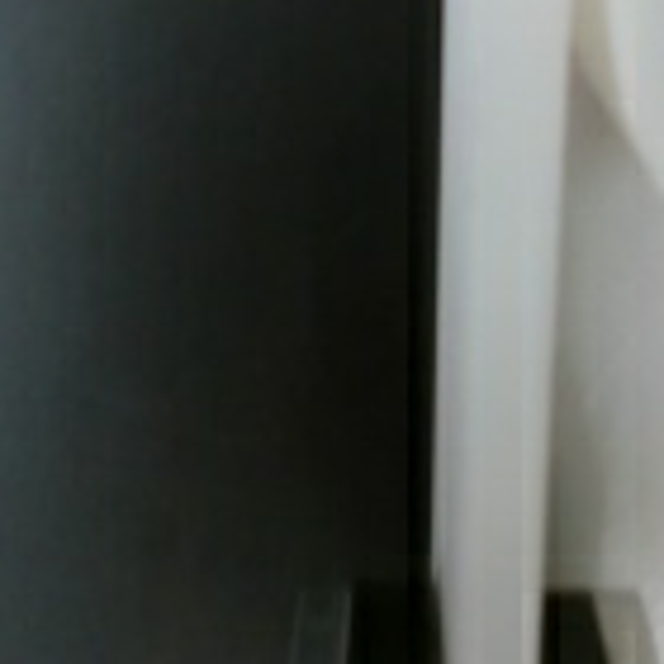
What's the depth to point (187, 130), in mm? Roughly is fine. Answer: Approximately 102 millimeters.
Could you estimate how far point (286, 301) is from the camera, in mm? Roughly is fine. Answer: Close to 106 millimeters.
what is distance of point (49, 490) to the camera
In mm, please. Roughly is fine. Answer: Depth: 114 millimeters.
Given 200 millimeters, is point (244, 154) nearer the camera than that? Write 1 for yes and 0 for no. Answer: 1
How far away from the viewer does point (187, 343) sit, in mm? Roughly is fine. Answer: Close to 108 millimeters.
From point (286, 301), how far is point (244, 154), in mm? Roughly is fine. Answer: About 13 millimeters apart.
